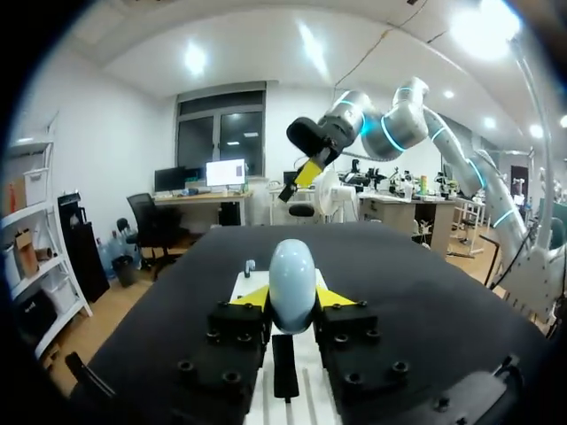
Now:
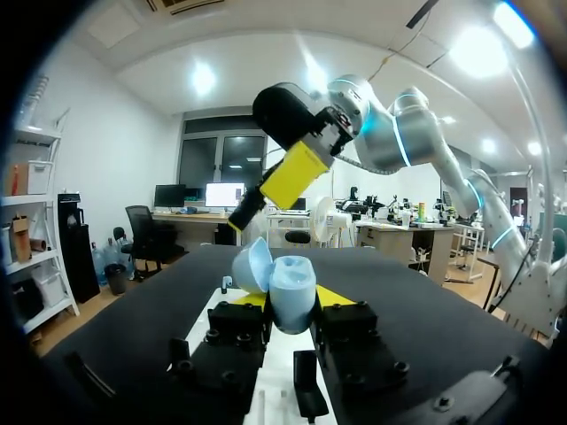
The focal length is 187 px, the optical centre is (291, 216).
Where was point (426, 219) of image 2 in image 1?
[428, 191]
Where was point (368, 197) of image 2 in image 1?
[370, 170]
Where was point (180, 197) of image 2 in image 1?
[180, 179]
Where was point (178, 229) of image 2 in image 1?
[181, 212]
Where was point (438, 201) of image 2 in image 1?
[439, 174]
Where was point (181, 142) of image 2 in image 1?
[176, 125]
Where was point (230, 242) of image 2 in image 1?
[234, 219]
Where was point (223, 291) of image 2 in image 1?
[246, 275]
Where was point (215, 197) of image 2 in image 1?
[216, 177]
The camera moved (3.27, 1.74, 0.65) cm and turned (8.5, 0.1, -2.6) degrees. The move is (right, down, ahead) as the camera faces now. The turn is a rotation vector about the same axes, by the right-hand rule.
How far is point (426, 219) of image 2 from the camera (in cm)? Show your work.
Match in image 1: (428, 191)
Lens distortion: too large to triangulate
Depth ~ 161.4 cm
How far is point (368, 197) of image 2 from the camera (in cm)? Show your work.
Match in image 1: (370, 170)
Lens distortion: too large to triangulate
Depth ~ 185.0 cm
